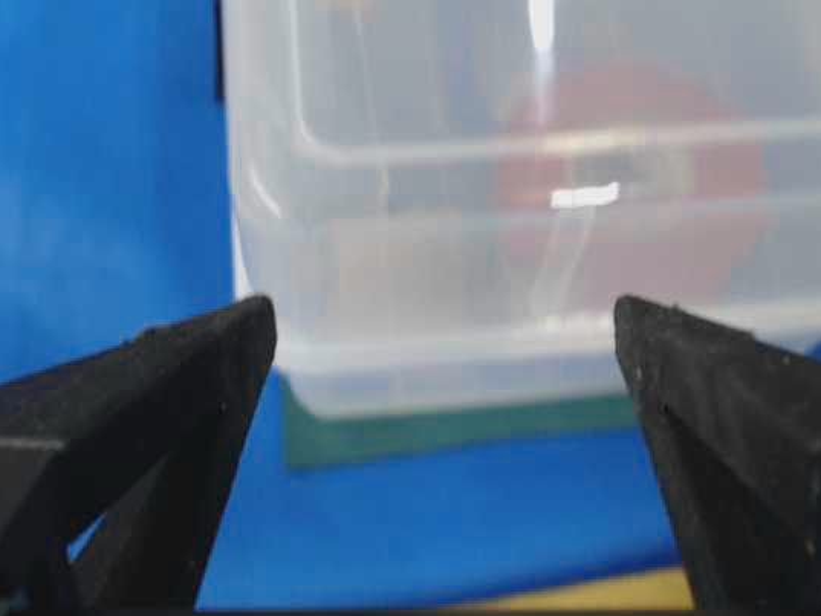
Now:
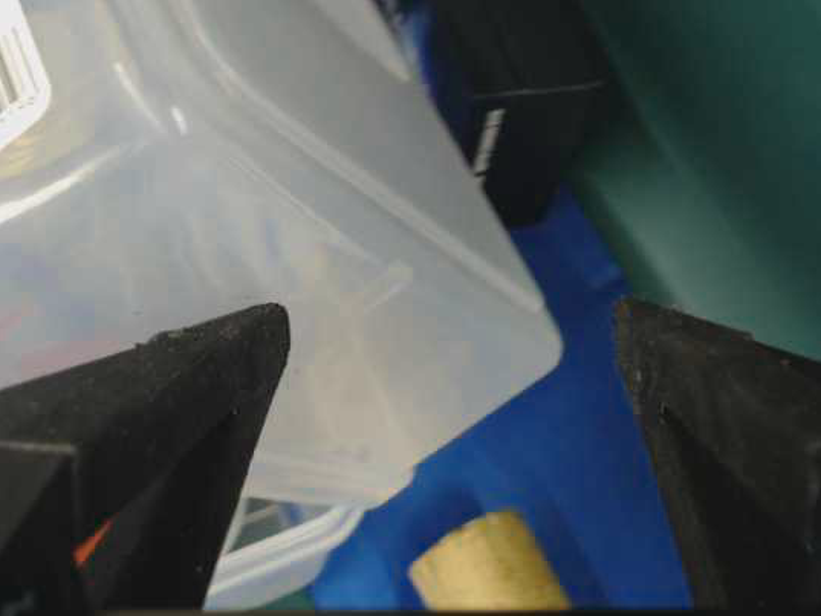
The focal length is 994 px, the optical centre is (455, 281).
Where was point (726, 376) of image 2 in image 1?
on the gripper
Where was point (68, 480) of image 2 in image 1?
on the gripper
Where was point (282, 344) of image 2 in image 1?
on the gripper
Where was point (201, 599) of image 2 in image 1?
on the gripper
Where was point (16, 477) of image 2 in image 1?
on the gripper
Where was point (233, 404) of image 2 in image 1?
on the gripper
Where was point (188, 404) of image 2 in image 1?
on the gripper
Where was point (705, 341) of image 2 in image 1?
on the gripper
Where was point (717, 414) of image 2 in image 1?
on the gripper
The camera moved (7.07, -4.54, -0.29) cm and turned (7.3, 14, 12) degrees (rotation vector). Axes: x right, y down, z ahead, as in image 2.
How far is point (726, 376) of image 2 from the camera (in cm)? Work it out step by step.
Match in image 1: it moves with the camera, so can't triangulate
Depth by eye: about 10.9 cm
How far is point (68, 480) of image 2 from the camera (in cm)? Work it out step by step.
Match in image 1: it moves with the camera, so can't triangulate
Depth by eye: about 8.7 cm
